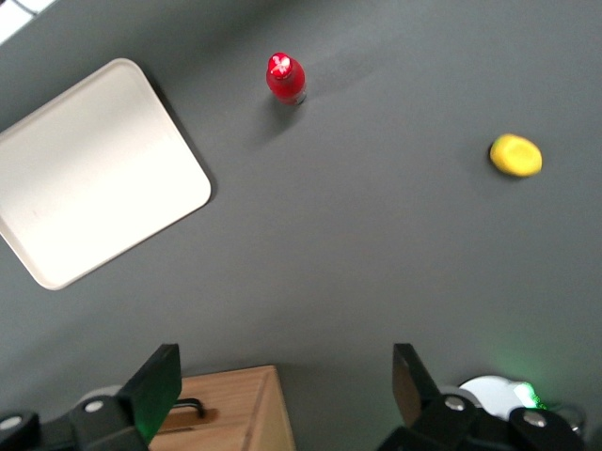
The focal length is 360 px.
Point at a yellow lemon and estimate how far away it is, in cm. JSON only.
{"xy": [514, 156], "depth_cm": 57.1}
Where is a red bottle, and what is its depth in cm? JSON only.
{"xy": [285, 77], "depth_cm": 42.6}
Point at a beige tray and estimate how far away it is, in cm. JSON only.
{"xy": [94, 168], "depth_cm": 63.1}
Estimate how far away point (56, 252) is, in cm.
66.4
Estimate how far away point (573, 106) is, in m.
0.592
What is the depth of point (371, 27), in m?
0.576
